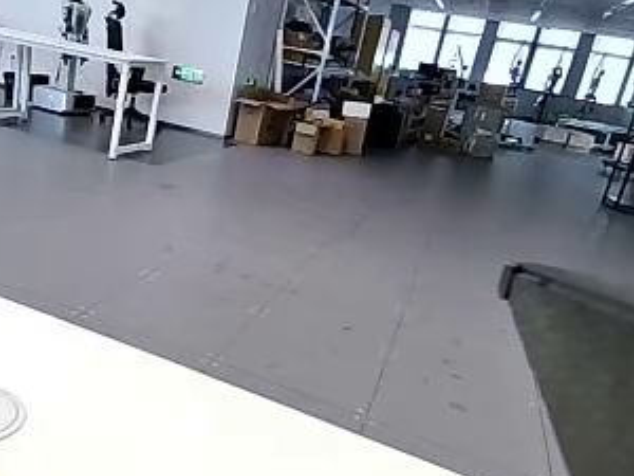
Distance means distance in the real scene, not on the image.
Question: Now find how far the spot at column 552, row 369 is from the spot at column 599, row 290.
Answer: 0.014 metres

Question: Distance of the spot at column 599, row 290 from the lens?
A. 0.175 metres B. 0.083 metres
Answer: B

Question: camera distance: the spot at column 518, row 265 less than the spot at column 356, row 460?
A. Yes B. No
Answer: A

Question: Measure the spot at column 125, row 472 to the spot at column 356, row 460, straight line.
A. 0.147 metres B. 0.481 metres C. 0.266 metres
Answer: A

Question: What's farther from the viewpoint: the spot at column 552, row 369 or the spot at column 178, row 449?
A. the spot at column 552, row 369 B. the spot at column 178, row 449
Answer: B

Question: Identify whichever of the spot at column 597, row 352 and the spot at column 125, row 472 lies farther from the camera.
A. the spot at column 597, row 352 B. the spot at column 125, row 472
Answer: B

